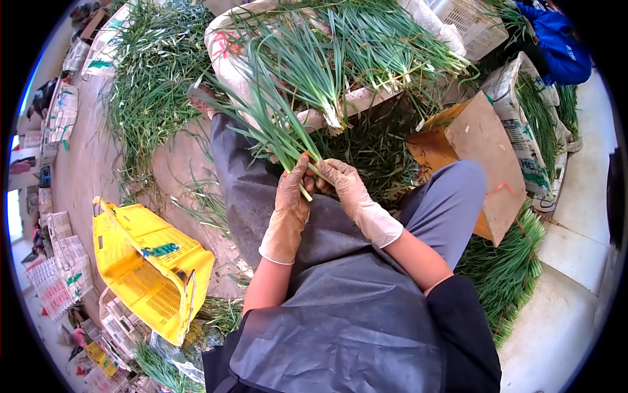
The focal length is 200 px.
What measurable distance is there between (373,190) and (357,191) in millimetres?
372

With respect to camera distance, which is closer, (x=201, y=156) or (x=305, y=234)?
(x=305, y=234)

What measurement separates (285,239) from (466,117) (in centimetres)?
61.3

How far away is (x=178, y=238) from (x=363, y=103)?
92.0cm

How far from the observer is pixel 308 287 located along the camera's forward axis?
1.078ft

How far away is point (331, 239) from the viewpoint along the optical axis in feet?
1.249

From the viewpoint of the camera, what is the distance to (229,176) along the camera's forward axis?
43.0 centimetres

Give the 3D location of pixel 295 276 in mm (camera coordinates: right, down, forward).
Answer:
(-44, 162, 402)

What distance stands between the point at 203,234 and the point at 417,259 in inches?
35.99

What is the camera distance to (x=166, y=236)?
27.86 inches

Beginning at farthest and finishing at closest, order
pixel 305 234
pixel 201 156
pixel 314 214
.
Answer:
pixel 201 156
pixel 314 214
pixel 305 234

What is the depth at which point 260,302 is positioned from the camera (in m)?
0.344

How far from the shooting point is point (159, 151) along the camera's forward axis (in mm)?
791

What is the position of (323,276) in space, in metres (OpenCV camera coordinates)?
(0.012, 0.130, 0.321)

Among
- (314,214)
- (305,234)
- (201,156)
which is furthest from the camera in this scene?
(201,156)

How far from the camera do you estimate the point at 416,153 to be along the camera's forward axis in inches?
29.06

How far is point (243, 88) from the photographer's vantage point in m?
0.396

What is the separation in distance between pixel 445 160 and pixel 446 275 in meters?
0.422

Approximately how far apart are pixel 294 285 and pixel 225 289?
2.350ft

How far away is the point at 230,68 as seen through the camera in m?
0.398

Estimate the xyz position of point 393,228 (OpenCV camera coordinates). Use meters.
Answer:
(0.136, 0.051, 0.335)
